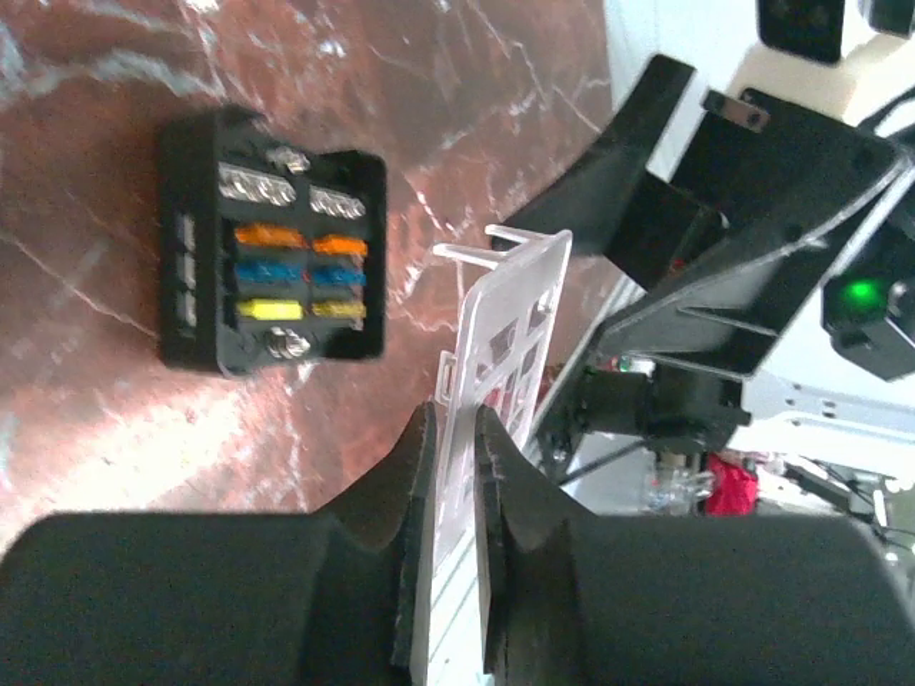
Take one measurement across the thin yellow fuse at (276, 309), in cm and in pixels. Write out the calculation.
Real size ≈ 2.3 cm
Opposite edges: (237, 308), (303, 311)
Apparent size = sqrt((303 - 237)^2 + (311 - 308)^2) = 66 px
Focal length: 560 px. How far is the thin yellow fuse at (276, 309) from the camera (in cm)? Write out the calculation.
Depth = focal length * real size / apparent size = 560 * 2.3 / 66 = 19.5 cm
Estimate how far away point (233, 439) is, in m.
0.217
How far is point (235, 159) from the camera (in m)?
0.185
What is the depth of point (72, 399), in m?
0.167
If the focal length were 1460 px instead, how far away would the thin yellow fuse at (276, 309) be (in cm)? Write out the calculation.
Depth = focal length * real size / apparent size = 1460 * 2.3 / 66 = 50.9 cm
